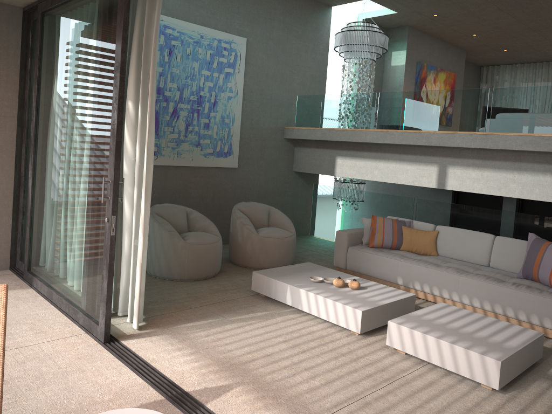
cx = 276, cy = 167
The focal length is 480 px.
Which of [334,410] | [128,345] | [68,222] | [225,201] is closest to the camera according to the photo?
[334,410]

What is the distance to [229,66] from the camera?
734 cm

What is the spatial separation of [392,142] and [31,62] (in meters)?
4.67

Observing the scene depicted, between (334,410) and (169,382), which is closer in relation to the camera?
(334,410)

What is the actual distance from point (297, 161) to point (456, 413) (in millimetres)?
5742

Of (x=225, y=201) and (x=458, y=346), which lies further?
(x=225, y=201)

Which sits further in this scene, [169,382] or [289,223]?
[289,223]

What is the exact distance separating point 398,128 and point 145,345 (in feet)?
15.4

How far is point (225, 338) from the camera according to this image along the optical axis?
12.8ft

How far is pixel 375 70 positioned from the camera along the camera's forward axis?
32.8 ft

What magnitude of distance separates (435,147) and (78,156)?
15.1ft

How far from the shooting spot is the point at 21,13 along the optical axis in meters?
5.33

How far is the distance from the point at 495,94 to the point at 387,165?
182cm

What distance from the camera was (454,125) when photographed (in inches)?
248

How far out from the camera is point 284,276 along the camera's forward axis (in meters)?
5.01

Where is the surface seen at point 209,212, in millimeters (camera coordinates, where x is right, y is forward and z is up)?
(-1025, 7334, -694)

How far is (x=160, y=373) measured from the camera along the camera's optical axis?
326cm

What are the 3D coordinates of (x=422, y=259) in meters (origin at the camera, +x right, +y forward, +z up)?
(1.75, 5.69, -1.10)

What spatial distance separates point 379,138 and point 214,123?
96.8 inches

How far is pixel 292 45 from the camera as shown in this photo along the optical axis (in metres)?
8.28

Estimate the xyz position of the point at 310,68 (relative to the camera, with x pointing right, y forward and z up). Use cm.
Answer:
(62, 863, 179)

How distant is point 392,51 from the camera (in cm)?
1008

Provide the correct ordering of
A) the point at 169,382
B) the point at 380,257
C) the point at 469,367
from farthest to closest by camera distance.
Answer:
the point at 380,257 → the point at 469,367 → the point at 169,382
